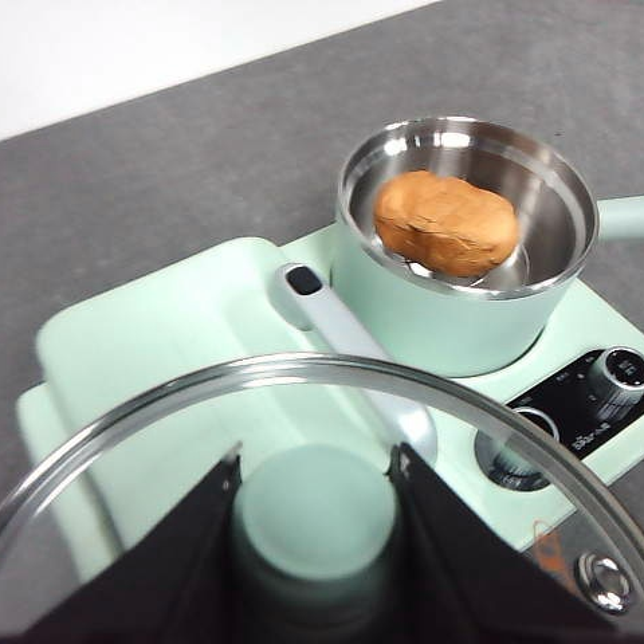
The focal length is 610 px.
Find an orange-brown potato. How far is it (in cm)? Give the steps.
Location: (447, 223)
Opposite edges: (374, 201), (517, 249)
Size in pixels = sqrt((517 - 374)**2 + (249 - 201)**2) = 151 px
Actual size ~ 9.3 cm
Depth = focal length * actual size / size in pixels = 610 * 9.3 / 151 = 37.6 cm
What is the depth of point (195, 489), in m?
0.102
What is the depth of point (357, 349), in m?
0.321
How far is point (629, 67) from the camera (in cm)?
72.9
